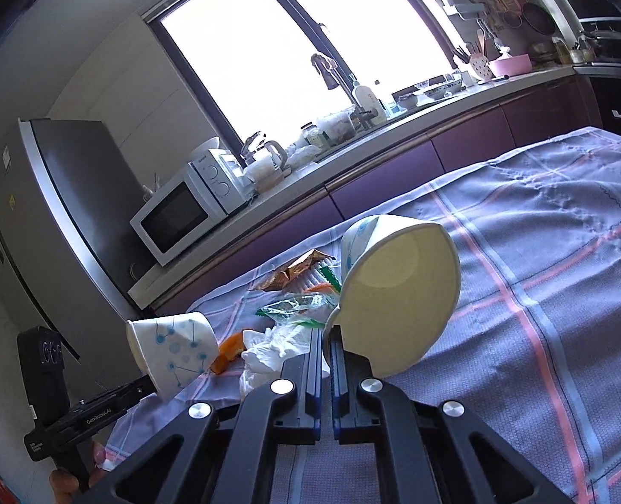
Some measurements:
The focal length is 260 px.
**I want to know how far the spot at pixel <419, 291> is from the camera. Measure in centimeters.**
about 13.8cm

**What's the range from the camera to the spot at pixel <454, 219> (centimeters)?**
about 26.6cm

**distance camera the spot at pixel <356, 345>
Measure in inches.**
about 5.4in

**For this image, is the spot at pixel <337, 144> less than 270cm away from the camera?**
yes

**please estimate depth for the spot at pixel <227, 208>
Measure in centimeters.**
about 90.7cm

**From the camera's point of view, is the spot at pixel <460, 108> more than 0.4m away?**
yes

